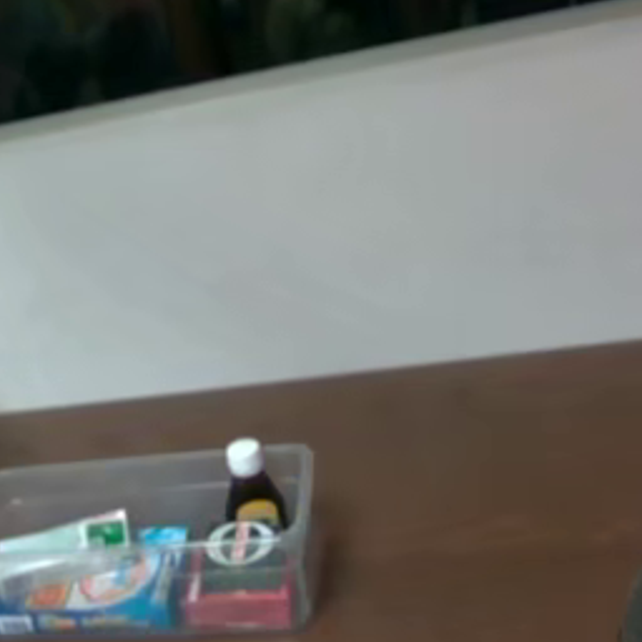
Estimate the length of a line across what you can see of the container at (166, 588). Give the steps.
True span ≈ 16.1 cm
Edge pixels: (120, 459), (130, 634)
Span in the image = √((130 - 120)² + (634 - 459)²) = 175 px
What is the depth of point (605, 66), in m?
0.841
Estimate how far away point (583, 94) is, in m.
0.855
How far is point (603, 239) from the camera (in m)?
0.911
